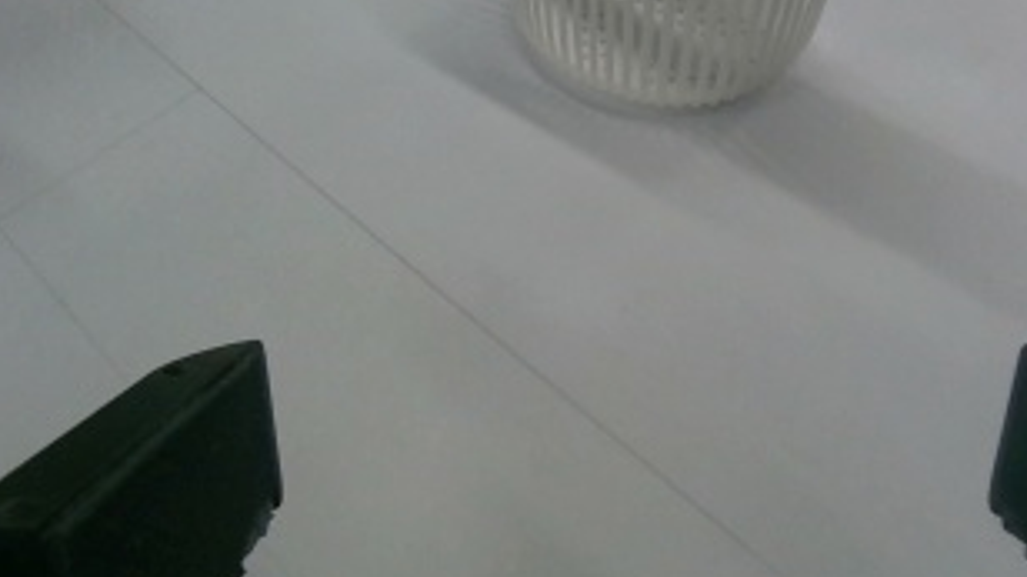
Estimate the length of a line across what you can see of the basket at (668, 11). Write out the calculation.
Actual size ≈ 11.6 cm
Edge pixels: (511, 21), (818, 21)
Size in the image = 818 - 511 = 307 px
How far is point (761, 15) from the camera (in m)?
0.241
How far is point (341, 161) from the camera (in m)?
0.277
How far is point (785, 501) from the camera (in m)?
0.204
